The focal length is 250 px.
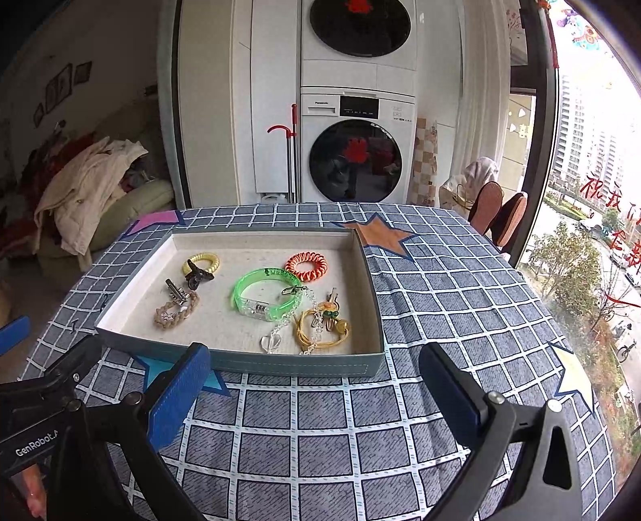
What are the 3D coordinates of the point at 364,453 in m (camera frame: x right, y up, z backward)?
(0.033, -0.137, -0.136)

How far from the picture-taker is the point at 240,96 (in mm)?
925

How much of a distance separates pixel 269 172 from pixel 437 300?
124.8 centimetres

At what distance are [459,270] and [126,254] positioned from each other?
56.4cm

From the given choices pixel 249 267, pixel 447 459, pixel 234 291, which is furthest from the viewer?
pixel 249 267

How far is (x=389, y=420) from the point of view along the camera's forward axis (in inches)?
6.26

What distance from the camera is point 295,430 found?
15.4 centimetres

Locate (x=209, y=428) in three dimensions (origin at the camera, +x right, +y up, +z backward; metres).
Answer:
(-0.085, -0.129, -0.146)

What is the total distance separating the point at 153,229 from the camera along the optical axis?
43.5 centimetres

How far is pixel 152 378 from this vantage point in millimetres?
174

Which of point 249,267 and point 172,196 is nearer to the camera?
point 249,267

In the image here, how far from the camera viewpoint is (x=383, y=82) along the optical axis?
38.64 inches

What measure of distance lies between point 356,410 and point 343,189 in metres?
1.252

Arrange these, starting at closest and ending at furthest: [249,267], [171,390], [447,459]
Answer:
[171,390] → [447,459] → [249,267]

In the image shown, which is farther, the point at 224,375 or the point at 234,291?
the point at 234,291

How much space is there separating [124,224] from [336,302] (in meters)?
0.947

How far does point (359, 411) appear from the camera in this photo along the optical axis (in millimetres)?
168

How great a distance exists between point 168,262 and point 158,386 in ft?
1.047

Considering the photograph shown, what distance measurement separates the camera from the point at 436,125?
1.152 m

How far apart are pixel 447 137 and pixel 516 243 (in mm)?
756

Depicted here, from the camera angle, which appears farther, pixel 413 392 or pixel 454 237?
pixel 454 237

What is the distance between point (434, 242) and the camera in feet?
1.307

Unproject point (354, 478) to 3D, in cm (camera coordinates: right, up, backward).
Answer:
(2.5, -14.9, -12.0)
